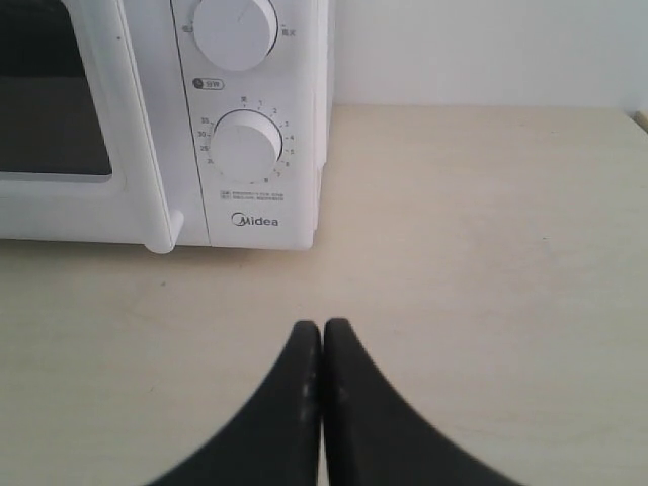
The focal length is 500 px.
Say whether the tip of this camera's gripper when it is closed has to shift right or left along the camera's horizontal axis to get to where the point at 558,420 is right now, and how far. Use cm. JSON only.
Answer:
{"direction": "right", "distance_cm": 14.0}

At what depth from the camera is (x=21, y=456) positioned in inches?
10.90

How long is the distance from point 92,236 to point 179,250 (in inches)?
2.68

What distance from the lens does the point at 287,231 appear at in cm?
38.7

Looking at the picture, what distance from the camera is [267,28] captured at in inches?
11.01

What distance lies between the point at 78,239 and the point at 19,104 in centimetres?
11.3

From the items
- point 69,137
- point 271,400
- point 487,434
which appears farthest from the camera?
point 69,137

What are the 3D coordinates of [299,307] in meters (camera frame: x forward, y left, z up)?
(0.372, 0.017, -0.065)

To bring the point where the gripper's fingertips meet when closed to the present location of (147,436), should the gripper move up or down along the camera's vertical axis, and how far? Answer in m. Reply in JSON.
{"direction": "down", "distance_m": 0.091}

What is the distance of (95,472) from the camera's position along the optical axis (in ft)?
0.89

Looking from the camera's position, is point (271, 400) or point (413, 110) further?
point (413, 110)

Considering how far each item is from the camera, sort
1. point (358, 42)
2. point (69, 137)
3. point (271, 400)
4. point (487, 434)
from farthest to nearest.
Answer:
point (358, 42), point (69, 137), point (487, 434), point (271, 400)

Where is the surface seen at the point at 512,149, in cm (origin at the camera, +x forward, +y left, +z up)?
(59.0, -22.4, 8.4)

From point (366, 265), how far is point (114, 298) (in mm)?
197

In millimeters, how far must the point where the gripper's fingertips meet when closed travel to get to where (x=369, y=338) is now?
236

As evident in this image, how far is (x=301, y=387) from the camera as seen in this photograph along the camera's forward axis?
86 millimetres

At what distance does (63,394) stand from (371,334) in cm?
20.0

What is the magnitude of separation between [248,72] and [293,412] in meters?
0.27

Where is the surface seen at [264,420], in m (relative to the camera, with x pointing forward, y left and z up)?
(0.075, 0.009, -0.030)

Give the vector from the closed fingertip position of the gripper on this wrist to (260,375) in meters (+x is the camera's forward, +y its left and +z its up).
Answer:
(0.202, 0.039, -0.068)

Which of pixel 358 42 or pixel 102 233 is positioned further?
pixel 358 42

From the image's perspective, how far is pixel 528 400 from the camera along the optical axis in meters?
0.31

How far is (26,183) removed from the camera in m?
0.38

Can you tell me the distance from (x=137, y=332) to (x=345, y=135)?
0.36 meters

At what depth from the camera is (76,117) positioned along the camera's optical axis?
347mm

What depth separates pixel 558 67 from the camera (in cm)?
65.1

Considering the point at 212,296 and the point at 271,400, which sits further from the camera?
the point at 212,296
